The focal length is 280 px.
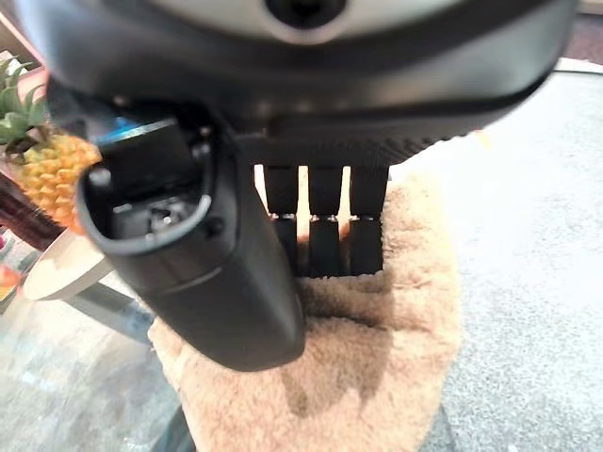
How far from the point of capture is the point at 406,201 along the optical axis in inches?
4.43

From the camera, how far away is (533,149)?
620 mm

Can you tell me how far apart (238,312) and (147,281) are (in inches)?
0.92

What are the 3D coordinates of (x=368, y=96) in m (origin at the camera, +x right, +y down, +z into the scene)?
(0.013, -0.026, 0.053)

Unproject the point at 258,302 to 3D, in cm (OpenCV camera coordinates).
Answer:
(-1.1, 1.8, 7.6)

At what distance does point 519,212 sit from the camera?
1.713ft

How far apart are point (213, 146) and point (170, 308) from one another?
0.124 feet

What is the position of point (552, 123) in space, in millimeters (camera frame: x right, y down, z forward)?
(576, -252, 647)

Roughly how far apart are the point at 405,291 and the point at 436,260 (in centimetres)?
1.7

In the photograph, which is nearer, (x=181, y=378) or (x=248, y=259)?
(x=248, y=259)

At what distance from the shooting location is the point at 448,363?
0.110 metres

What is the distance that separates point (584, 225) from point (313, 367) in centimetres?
57.8

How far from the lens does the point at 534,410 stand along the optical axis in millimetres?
336

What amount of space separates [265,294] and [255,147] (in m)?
0.038

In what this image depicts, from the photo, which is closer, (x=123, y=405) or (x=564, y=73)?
(x=123, y=405)

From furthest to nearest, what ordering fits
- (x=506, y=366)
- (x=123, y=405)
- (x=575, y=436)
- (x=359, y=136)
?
(x=123, y=405) → (x=506, y=366) → (x=575, y=436) → (x=359, y=136)

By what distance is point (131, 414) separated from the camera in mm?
560

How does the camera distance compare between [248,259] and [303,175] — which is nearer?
[248,259]

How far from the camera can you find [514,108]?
58 millimetres

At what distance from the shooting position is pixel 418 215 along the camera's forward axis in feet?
0.368

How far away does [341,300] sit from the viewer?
0.377 ft

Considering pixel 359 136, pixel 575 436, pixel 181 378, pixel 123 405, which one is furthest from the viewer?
pixel 123 405

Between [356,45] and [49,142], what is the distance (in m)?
0.349
